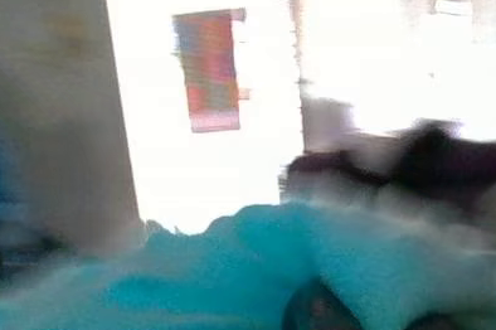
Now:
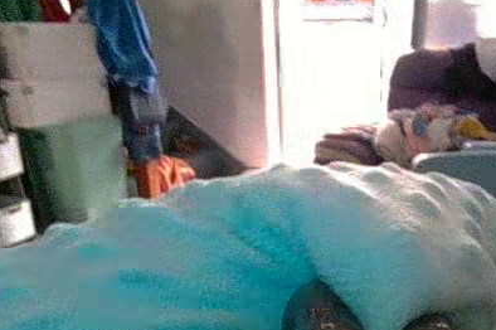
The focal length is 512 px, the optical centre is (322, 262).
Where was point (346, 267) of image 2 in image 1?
moved
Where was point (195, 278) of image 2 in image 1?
moved
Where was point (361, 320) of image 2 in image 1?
on the gripper
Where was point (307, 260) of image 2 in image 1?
moved
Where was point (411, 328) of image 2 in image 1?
on the gripper
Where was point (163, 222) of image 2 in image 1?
moved
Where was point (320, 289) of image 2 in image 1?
on the gripper
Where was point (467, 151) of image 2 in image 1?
hidden
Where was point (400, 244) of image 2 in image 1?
moved
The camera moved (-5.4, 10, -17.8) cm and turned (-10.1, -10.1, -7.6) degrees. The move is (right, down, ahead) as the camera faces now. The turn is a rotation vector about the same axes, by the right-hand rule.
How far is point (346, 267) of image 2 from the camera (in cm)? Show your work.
In image 1: it moved, so can't triangulate
Depth by eye ≈ 9.0 cm
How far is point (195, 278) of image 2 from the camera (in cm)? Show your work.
In image 1: it moved, so can't triangulate
Depth by eye ≈ 10.6 cm
